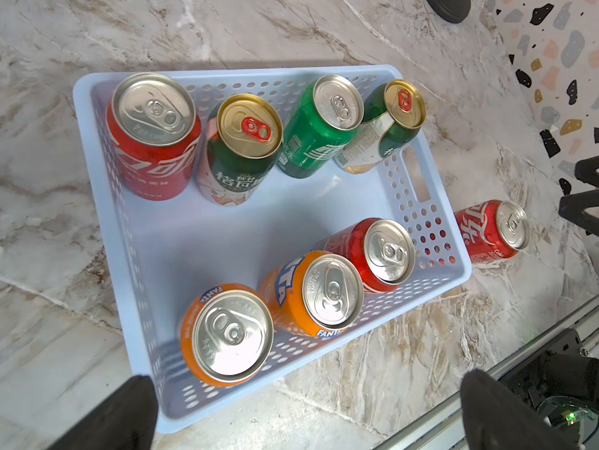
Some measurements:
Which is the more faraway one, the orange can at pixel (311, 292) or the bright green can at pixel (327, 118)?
The bright green can.
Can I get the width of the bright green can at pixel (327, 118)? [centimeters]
5.9 centimeters
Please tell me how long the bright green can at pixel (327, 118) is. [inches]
Looks like 4.5 inches.
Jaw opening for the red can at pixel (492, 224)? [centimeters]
Somewhere near 7.5 centimeters.
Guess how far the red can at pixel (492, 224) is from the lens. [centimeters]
The depth is 34.9 centimeters.
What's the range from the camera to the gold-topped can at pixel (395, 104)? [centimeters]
About 32.3 centimeters.
